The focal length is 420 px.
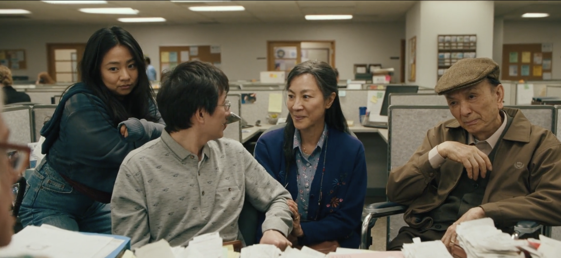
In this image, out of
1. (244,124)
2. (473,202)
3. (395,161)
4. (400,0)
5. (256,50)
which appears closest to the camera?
(473,202)

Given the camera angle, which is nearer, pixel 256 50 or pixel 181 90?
pixel 181 90

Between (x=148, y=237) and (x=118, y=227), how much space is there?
87 mm

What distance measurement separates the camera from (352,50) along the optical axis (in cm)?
1055

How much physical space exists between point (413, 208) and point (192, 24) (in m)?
9.92

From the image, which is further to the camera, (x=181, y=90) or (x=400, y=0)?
(x=400, y=0)

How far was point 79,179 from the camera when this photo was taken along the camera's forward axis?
145cm

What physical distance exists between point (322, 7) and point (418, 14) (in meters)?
1.74

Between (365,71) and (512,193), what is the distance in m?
9.12

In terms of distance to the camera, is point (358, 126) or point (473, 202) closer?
point (473, 202)

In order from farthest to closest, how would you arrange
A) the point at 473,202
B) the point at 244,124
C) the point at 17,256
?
the point at 244,124, the point at 473,202, the point at 17,256

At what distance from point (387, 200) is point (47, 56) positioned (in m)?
11.4

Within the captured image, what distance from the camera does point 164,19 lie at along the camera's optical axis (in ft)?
31.4

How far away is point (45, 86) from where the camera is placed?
19.6 ft

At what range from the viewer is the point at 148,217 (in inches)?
47.7

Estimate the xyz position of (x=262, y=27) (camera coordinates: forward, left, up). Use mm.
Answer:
(10617, 447, 2548)

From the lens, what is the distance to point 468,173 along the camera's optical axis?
136 cm

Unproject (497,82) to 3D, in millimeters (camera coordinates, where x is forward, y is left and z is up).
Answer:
(1458, -748, 160)

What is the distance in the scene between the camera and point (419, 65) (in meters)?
7.64

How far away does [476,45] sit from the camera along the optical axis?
732 centimetres

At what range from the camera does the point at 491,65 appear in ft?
4.63

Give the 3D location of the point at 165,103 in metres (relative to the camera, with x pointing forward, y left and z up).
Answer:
(1.24, 0.34, 0.07)

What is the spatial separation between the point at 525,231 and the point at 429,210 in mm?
318
